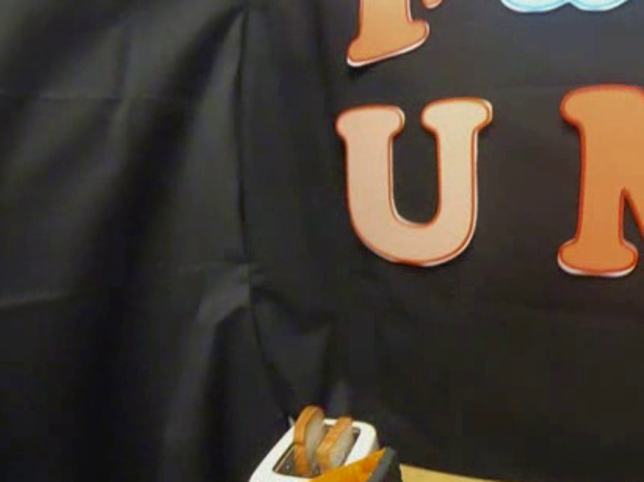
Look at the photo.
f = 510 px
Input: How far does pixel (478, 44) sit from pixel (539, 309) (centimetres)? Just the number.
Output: 49
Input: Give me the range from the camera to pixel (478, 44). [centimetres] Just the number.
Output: 72
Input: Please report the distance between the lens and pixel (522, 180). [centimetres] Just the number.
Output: 71
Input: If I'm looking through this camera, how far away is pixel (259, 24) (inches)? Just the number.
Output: 40
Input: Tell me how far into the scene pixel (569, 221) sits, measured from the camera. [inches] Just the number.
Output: 27
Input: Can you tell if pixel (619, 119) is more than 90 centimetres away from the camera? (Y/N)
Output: N
